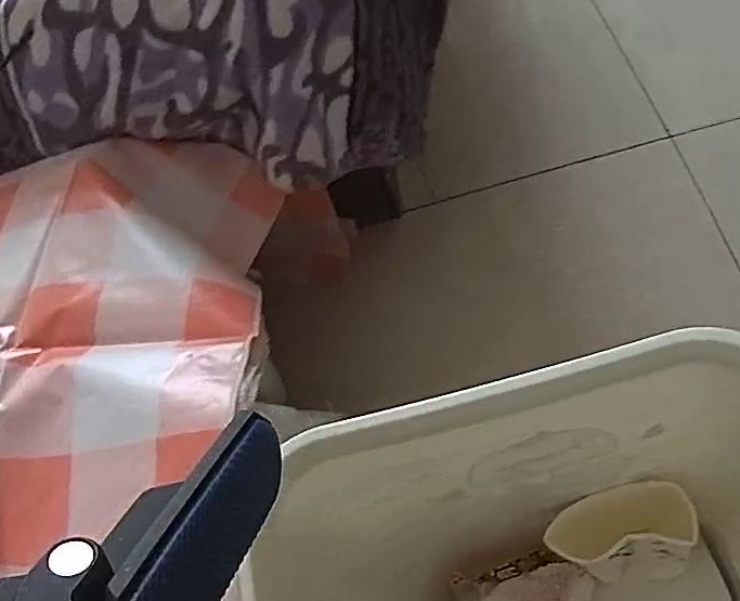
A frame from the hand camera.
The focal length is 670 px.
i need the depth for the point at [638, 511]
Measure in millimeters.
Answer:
341 mm
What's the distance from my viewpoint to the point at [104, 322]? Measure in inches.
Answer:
13.9 in
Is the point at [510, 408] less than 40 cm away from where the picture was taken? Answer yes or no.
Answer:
Yes
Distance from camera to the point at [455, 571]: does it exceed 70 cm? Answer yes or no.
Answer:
No
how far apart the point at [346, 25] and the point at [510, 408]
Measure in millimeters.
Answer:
300 mm
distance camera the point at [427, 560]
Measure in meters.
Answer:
0.387 m
